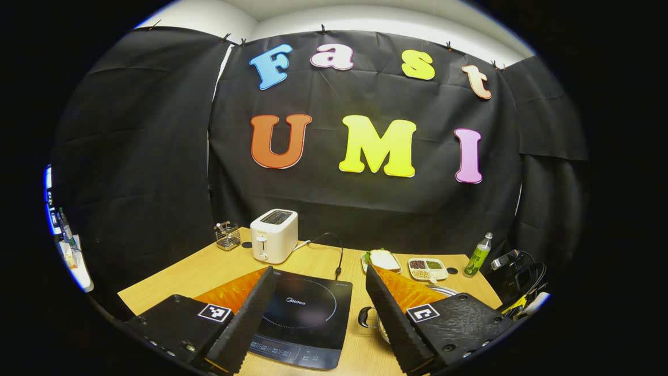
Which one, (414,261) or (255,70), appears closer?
(414,261)

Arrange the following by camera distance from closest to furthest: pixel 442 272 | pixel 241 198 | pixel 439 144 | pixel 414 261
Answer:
1. pixel 442 272
2. pixel 414 261
3. pixel 439 144
4. pixel 241 198

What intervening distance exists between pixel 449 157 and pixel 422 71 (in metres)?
0.582

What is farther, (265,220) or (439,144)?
(439,144)

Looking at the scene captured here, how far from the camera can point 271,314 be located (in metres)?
0.312

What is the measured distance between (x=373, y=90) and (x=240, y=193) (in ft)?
3.091

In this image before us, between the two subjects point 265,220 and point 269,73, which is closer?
point 265,220

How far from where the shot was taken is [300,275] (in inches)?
19.65

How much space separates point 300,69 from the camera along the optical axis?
823mm

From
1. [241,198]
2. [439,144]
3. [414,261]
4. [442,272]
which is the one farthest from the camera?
[241,198]

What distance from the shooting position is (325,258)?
27.32 inches

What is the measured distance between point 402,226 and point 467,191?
0.404 m

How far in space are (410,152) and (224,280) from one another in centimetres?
98.1

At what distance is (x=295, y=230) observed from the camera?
0.752 m

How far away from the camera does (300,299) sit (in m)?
0.390

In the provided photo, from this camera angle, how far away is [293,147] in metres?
0.877

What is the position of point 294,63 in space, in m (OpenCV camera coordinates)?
(-0.221, -0.834, 0.820)

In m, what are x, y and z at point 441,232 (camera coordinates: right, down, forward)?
(0.561, 0.260, 0.805)

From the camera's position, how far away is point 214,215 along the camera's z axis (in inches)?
36.85

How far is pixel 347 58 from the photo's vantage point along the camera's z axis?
2.594ft

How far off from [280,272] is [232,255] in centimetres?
26.3

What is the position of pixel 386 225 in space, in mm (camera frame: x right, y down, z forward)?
(258, 208, 857)

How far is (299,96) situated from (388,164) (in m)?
0.611
